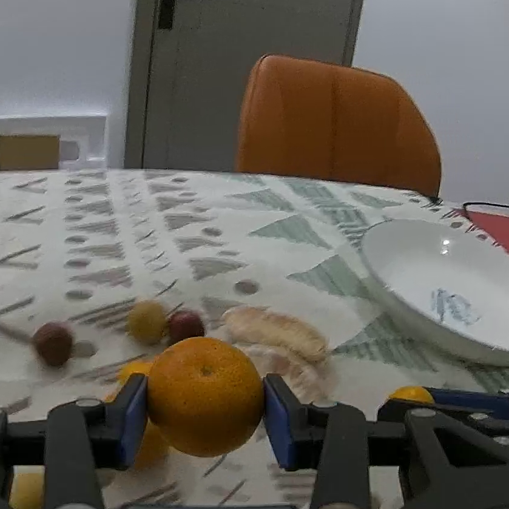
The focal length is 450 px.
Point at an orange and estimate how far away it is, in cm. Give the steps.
Pixel: (204, 384)
Endpoints: (205, 337), (205, 456)
Size in pixels = 456 - 337 = 119 px
True size: about 3.8 cm
Distance from the camera = focal length * true size / size in pixels = 450 * 3.8 / 119 = 14.4 cm
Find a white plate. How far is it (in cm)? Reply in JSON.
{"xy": [453, 289], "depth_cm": 38.4}
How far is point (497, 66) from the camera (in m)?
0.947
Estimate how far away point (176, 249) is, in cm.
38.3
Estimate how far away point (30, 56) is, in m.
1.442
